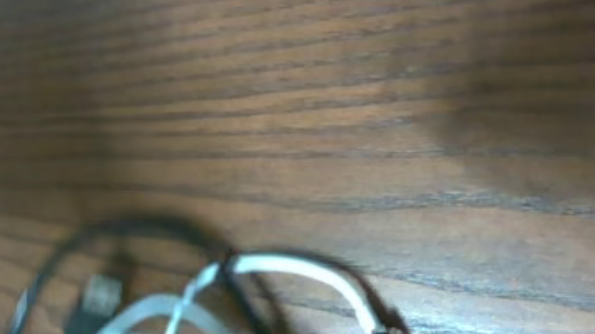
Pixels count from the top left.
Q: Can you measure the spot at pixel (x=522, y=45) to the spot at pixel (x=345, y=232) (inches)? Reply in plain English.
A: Roughly 2.9 inches in a straight line.
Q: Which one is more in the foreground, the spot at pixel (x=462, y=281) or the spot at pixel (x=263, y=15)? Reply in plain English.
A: Should be the spot at pixel (x=462, y=281).
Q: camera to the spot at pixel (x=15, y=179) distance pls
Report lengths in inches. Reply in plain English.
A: That's 9.1 inches.
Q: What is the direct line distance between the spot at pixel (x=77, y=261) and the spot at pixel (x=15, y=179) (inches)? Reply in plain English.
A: roughly 1.9 inches
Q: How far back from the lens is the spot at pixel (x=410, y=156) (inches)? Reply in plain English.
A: Approximately 6.2 inches.
